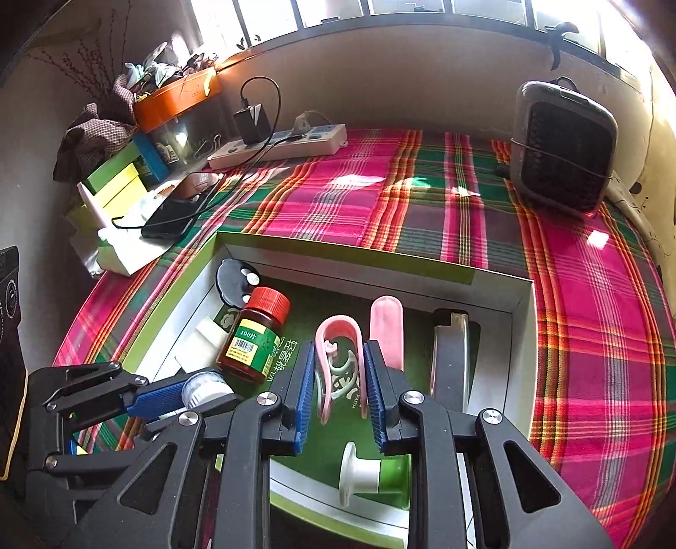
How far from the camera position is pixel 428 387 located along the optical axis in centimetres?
13.1

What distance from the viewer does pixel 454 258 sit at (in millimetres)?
187

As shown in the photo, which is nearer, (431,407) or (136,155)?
(431,407)

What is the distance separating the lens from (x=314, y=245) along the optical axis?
6.82 inches

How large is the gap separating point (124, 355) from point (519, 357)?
0.33 m

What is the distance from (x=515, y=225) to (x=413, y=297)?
135mm

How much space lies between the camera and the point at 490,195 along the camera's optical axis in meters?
0.23

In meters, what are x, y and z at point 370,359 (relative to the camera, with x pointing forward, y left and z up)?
(0.103, -0.014, -0.031)

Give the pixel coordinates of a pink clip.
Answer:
(338, 338)

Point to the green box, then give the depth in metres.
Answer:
(351,258), 0.167 metres

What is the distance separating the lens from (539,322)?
13.7cm

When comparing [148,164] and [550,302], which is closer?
[550,302]

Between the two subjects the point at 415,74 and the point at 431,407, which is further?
the point at 415,74

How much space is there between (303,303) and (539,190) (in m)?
0.26

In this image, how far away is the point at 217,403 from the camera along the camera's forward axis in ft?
0.34

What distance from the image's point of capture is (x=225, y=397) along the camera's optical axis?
10.9 centimetres

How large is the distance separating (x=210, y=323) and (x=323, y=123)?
39.7 cm

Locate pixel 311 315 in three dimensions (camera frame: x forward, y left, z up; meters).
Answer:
(0.177, 0.017, -0.022)

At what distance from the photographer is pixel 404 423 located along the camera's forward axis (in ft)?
0.23
